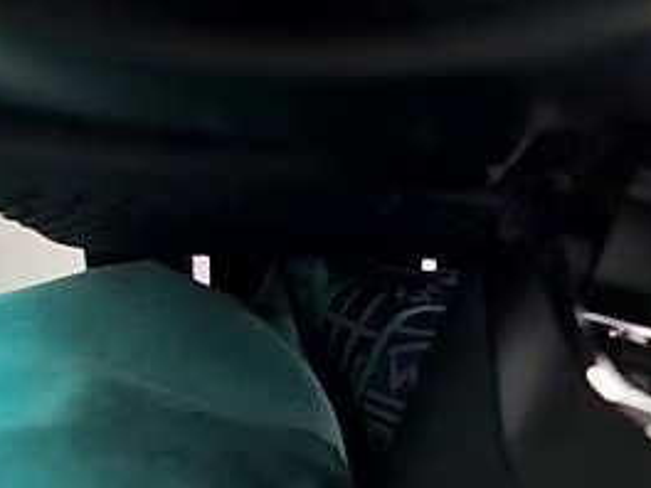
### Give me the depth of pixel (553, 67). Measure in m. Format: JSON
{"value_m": 0.056}

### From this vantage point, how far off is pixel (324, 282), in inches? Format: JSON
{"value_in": 4.6}

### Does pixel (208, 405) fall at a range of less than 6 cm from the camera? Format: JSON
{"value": false}

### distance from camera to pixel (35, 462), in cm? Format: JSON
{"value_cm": 7.9}

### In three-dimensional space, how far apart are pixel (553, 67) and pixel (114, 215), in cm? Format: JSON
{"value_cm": 4.8}

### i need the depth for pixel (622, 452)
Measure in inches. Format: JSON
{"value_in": 2.1}

